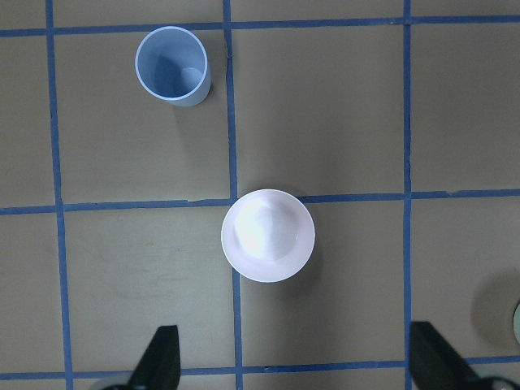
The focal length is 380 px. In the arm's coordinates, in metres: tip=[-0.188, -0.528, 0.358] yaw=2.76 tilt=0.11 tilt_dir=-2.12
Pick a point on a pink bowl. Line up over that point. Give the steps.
Pink bowl: pixel (268, 236)
Spot straight below the gripper: (269, 237)
Offset right in the picture: about -0.001 m
Offset up in the picture: about 0.002 m
Picture right, in the arm's axes = (cos(yaw), sin(yaw)) = (cos(2.76), sin(2.76)) = (-0.928, 0.372)
Picture up, in the arm's axes = (-sin(yaw), cos(yaw)) = (-0.372, -0.928)
Move = offset right * picture right + offset up * picture up = -0.001 * (-0.928, 0.372) + 0.002 * (-0.372, -0.928) = (0.000, -0.002) m
Goal = tip + move = (-0.188, -0.528) + (0.000, -0.002) = (-0.188, -0.530) m
Distance to move = sqrt(0.000^2 + (-0.002)^2) = 0.002 m
Lined up before moving (within 0.02 m)? 0.002 < 0.02, so yes
